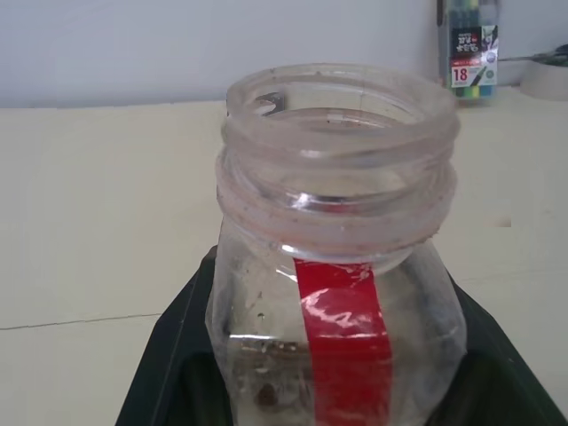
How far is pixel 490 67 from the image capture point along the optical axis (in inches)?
18.32

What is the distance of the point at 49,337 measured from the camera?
20.8cm

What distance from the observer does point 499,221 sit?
27.3 centimetres

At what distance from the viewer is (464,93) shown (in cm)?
46.6

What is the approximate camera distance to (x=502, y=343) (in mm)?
68

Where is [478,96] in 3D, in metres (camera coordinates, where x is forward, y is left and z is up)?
(0.470, -0.262, 0.158)

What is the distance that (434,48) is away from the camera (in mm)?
523

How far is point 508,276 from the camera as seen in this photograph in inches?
9.14

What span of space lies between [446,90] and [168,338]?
1.679 ft

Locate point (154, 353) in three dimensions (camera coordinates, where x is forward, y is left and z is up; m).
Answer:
(0.061, 0.023, -0.025)

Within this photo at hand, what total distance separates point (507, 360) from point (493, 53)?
52.4 centimetres

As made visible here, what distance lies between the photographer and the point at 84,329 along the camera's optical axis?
0.212m

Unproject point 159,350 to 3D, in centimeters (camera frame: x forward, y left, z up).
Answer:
(6.1, 2.2, -2.4)

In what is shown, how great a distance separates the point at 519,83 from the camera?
0.550 meters

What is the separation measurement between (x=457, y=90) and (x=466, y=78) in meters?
0.020
